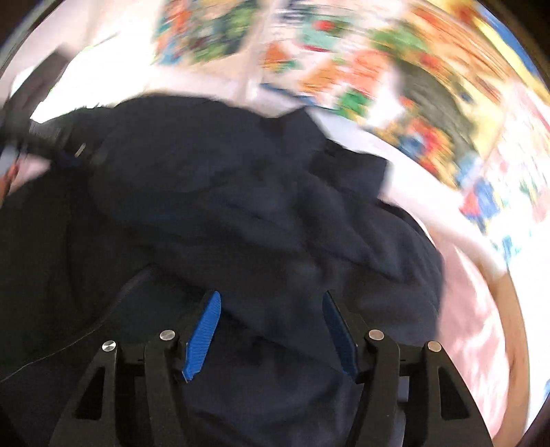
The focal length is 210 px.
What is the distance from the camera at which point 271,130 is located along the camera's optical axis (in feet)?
1.089

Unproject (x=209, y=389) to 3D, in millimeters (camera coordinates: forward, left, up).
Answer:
(118, 45, -109)

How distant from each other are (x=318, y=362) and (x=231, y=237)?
0.130 metres

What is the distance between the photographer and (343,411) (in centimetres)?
12.5

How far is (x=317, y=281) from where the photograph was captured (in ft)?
0.553

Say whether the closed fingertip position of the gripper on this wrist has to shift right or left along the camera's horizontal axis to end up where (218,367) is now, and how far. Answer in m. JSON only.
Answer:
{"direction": "left", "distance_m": 0.041}

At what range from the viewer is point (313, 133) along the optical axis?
0.351 metres

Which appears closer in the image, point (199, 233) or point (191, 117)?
point (199, 233)

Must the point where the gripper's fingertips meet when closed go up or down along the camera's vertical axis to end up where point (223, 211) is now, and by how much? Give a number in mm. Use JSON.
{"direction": "up", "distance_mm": 61}

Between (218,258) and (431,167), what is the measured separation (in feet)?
1.464

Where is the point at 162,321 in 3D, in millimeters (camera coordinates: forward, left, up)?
(138, 85, -64)

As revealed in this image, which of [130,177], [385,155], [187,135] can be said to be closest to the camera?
[130,177]

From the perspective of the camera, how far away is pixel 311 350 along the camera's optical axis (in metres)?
0.146

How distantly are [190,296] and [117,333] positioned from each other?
7.2cm

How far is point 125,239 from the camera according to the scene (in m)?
0.169

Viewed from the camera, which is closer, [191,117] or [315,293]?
[315,293]

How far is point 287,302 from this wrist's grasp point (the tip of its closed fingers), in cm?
3.2

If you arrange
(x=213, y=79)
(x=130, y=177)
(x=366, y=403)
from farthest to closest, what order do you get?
(x=213, y=79), (x=130, y=177), (x=366, y=403)

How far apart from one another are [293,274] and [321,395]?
10.6 centimetres

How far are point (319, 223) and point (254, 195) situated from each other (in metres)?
0.068

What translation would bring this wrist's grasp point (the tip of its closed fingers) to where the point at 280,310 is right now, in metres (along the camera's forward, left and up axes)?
(0.025, -0.005, -0.018)

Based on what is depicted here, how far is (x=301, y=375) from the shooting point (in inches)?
5.57

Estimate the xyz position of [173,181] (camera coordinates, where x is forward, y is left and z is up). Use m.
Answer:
(0.193, 0.101, 0.058)

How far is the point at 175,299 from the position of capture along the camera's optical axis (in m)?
0.152

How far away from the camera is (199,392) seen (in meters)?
0.114

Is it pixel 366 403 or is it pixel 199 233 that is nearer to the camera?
pixel 366 403

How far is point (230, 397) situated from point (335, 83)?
51.3cm
